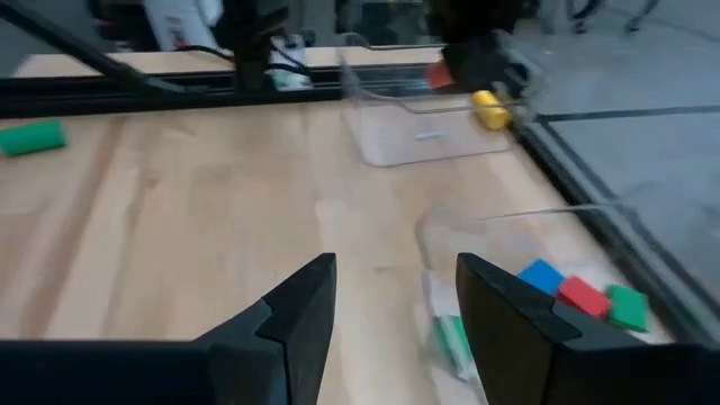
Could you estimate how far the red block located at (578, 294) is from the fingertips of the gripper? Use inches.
The red block located at (578, 294) is 11.5 inches away.

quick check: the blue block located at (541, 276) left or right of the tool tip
Hmm, right.

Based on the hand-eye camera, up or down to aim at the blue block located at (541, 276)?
Down in the wrist-cam view.

